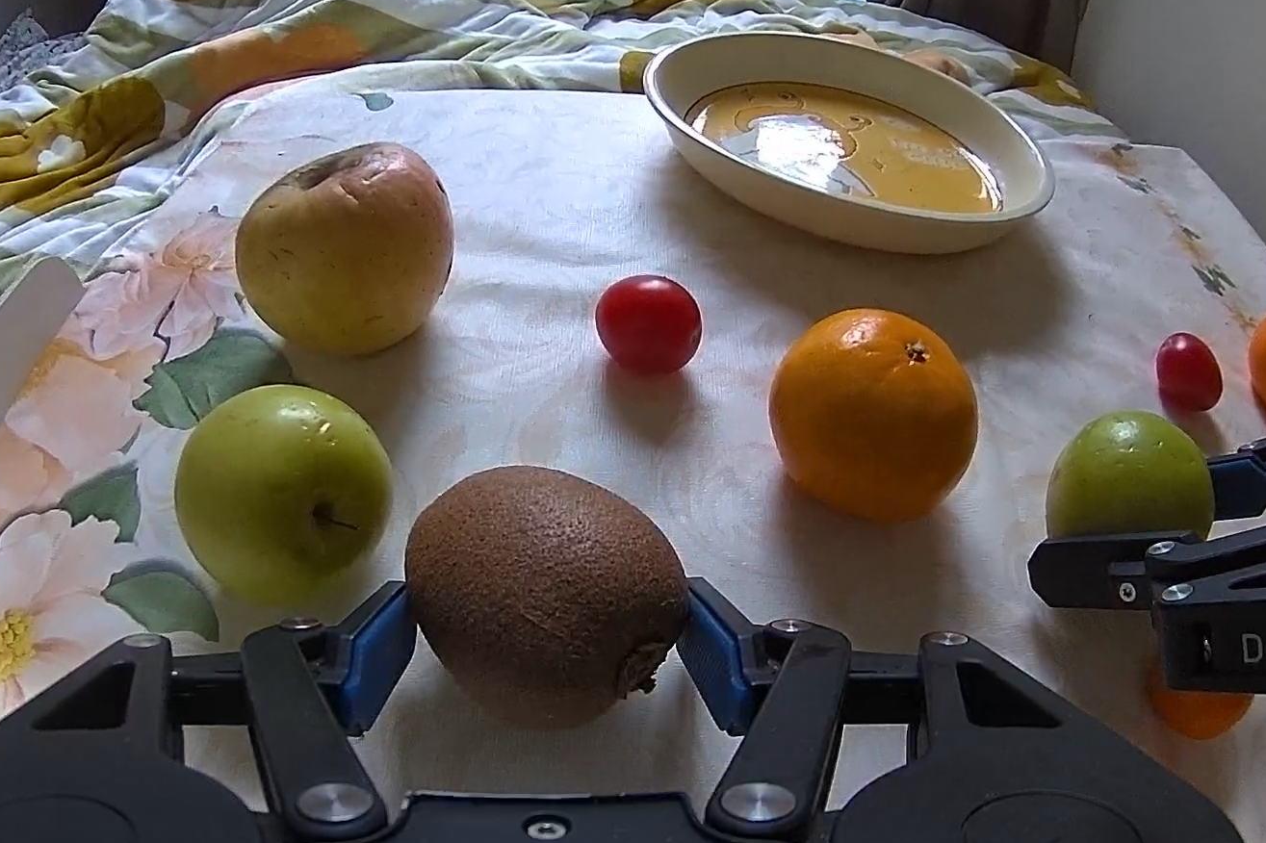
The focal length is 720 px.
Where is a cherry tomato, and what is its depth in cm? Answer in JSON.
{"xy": [650, 323], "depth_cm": 20.5}
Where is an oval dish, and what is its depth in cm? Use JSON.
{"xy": [851, 141], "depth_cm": 31.1}
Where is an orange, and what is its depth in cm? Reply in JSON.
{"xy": [874, 414], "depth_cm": 15.6}
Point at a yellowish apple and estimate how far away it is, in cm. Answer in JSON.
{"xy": [347, 248], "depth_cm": 19.0}
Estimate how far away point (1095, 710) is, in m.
0.138
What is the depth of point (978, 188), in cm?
28.4
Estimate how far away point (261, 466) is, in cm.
14.8
